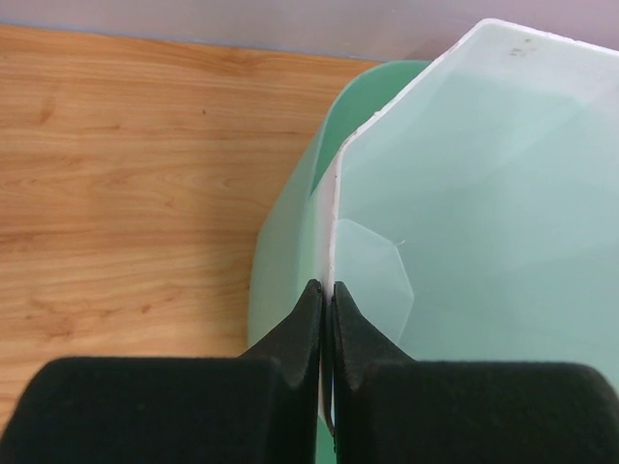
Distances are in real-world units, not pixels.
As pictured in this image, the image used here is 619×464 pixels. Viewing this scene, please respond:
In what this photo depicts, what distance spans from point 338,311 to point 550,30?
0.48 m

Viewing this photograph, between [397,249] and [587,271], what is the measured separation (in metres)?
0.14

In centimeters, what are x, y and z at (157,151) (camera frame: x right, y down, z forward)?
(-14.6, -7.7, 40.8)

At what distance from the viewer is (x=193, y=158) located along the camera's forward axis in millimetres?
416

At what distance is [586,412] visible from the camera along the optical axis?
31 millimetres

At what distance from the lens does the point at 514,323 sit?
268mm

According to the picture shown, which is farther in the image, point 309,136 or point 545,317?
point 309,136

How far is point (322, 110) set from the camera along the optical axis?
1.514ft

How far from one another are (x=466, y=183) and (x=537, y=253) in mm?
61

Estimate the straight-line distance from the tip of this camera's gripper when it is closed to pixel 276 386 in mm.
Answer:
109

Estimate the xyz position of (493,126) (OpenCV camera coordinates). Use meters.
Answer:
(0.100, -0.057, 0.221)

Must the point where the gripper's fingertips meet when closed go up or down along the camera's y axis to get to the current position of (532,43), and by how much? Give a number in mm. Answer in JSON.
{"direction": "up", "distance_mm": 100}

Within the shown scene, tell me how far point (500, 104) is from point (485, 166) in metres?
0.05

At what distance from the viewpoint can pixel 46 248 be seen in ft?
1.21

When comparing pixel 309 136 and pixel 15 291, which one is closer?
pixel 15 291

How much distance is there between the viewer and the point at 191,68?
1.410 ft

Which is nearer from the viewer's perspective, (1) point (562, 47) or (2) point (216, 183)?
(1) point (562, 47)

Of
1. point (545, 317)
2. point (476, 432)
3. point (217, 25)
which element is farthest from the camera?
point (217, 25)

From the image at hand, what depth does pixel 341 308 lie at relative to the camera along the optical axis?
0.11 meters

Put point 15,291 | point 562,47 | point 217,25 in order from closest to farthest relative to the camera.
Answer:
1. point 562,47
2. point 15,291
3. point 217,25

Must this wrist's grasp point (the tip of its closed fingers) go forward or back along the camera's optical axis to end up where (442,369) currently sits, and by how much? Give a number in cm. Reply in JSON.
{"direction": "back", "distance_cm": 11.5}

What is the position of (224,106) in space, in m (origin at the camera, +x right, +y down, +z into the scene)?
(-0.086, -0.128, 0.433)

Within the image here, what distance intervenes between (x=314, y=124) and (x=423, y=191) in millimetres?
214

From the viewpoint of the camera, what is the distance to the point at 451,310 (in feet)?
1.02

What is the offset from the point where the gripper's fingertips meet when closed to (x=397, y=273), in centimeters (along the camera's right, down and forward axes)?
(6.5, 1.3, 18.8)

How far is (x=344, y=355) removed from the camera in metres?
0.08

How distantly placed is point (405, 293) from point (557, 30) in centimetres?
34.7
